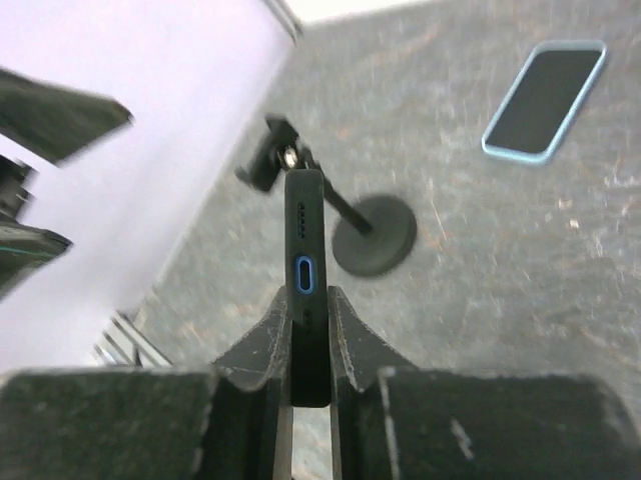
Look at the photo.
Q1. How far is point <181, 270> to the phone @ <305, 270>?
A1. About 25.1 inches

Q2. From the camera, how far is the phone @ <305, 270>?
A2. About 4.5 inches

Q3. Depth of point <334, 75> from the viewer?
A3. About 27.2 inches

